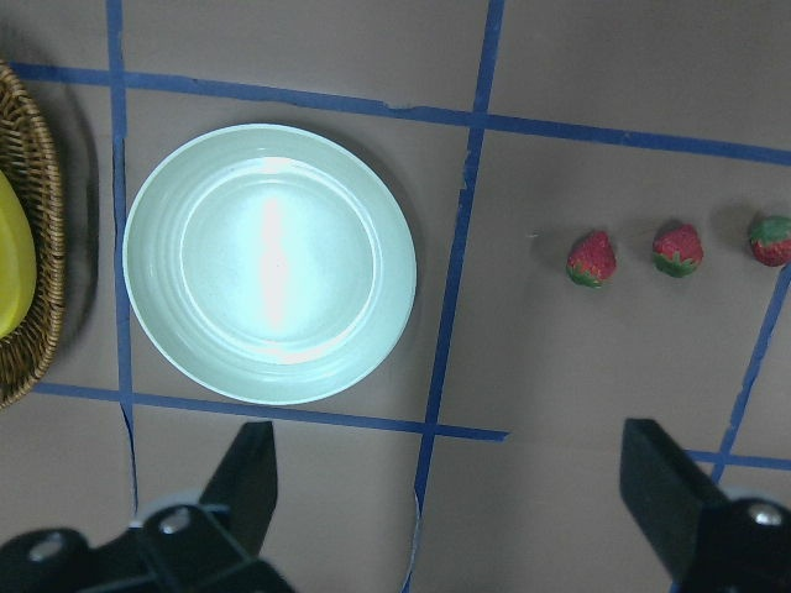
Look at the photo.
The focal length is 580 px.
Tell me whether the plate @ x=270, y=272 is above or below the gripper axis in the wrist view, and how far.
0.002 metres up
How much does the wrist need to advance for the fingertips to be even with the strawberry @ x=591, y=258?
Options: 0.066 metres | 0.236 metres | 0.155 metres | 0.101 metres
0.236 metres
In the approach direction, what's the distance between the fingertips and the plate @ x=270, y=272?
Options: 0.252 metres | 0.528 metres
0.252 metres
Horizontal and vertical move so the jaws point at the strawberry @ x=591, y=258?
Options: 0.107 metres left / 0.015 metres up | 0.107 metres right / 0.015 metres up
0.107 metres right / 0.015 metres up
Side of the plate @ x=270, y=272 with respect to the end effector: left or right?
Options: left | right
left
